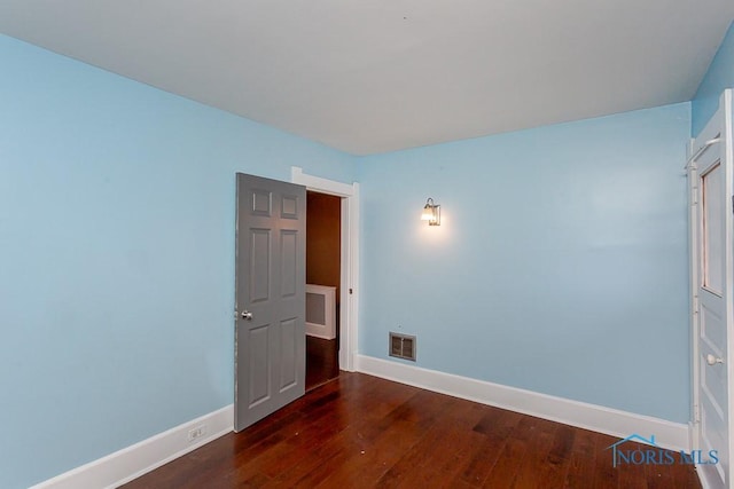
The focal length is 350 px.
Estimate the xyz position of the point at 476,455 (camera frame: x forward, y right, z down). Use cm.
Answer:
(248, 79, 151)

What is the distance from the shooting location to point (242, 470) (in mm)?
2285

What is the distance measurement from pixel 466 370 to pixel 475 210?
5.22ft

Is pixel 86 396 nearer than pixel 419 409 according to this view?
Yes

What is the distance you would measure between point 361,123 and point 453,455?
2.72 metres

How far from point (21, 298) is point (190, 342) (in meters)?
1.00

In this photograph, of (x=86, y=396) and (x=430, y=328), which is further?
(x=430, y=328)

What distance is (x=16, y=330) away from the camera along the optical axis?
5.90 ft

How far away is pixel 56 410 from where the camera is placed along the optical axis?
1.93m

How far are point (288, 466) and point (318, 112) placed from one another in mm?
2612

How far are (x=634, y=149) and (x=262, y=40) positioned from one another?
278 centimetres

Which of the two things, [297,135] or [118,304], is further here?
[297,135]

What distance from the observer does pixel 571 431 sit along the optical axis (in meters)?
2.79

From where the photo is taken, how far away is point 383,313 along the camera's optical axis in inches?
158

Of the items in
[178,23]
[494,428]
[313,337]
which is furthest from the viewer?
[313,337]

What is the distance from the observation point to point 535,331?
307 cm

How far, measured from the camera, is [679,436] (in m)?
2.51

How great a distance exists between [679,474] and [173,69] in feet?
13.6

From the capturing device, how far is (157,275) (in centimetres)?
237

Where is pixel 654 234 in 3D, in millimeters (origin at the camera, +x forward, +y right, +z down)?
(2598, 2158, -78)

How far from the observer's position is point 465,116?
2848mm

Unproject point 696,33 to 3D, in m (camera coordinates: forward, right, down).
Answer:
(1.73, 1.65, -1.05)

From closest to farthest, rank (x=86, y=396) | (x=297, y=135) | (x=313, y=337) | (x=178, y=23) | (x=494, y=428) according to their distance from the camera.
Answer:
1. (x=178, y=23)
2. (x=86, y=396)
3. (x=494, y=428)
4. (x=297, y=135)
5. (x=313, y=337)
